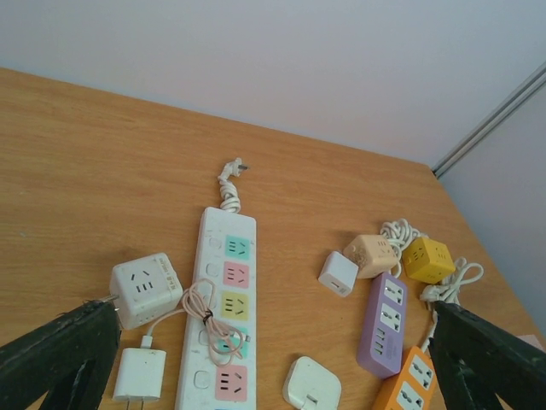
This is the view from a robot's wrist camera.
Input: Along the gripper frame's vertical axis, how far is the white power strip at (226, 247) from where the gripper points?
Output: down by 0.176 metres
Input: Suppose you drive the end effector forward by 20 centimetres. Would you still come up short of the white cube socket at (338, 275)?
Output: yes
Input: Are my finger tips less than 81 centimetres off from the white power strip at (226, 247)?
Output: yes
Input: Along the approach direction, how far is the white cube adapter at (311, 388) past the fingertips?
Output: 0.184 metres
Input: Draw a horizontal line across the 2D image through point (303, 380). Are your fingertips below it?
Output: no
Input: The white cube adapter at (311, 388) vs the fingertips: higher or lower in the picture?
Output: lower
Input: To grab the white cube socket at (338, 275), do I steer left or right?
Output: right
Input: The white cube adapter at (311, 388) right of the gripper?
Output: yes
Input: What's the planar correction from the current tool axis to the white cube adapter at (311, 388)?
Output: right by 0.045 metres, down by 0.292 metres
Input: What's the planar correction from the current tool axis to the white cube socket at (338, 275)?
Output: right by 0.096 metres, down by 0.245 metres
